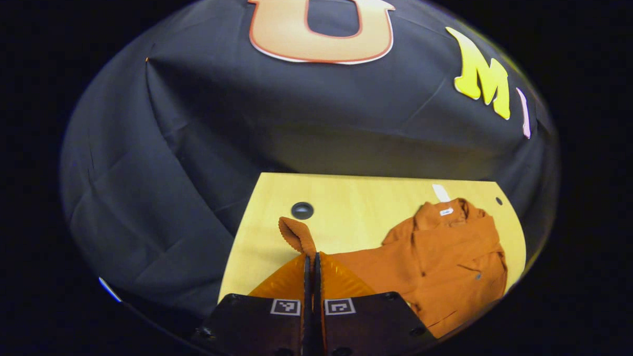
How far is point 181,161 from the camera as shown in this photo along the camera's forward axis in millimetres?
373

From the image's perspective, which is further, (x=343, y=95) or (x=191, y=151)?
(x=191, y=151)

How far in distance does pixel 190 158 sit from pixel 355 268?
517mm

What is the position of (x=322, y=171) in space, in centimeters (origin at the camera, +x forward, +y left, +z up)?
(48.0, -1.8, 2.0)

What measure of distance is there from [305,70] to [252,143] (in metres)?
0.230

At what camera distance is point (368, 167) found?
45.4 cm

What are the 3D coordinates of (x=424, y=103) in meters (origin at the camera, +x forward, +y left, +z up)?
(0.294, -0.252, 0.200)

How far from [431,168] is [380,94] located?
32.3cm

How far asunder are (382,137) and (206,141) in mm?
444

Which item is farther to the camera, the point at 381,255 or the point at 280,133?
the point at 280,133

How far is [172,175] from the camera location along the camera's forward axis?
353mm

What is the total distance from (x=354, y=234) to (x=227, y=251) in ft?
1.880

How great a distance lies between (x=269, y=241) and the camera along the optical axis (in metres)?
0.341

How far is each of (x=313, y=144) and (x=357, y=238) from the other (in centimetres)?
27.0

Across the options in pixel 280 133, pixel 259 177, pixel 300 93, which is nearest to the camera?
pixel 300 93

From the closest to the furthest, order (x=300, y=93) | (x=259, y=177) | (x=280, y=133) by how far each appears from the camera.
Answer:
(x=300, y=93) < (x=280, y=133) < (x=259, y=177)

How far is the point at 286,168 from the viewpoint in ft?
1.504

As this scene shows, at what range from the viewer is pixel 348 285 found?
8.0 centimetres

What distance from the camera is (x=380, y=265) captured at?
10.73 inches

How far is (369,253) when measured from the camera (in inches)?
11.96

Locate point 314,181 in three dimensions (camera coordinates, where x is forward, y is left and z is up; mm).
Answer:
(502, 5, -11)

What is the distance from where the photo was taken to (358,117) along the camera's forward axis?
33.4cm
